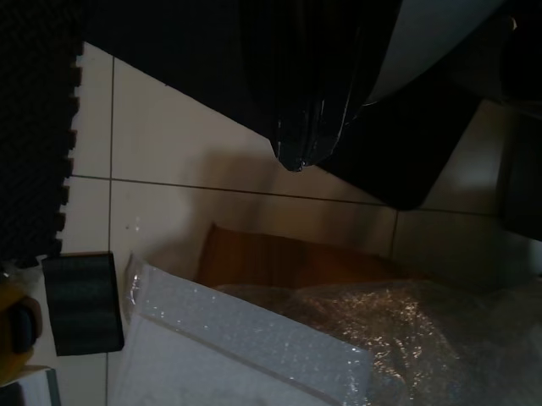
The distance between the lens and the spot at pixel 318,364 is 26.0cm.
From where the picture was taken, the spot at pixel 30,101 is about 52.5cm away.
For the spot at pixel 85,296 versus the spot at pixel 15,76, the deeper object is the spot at pixel 85,296.
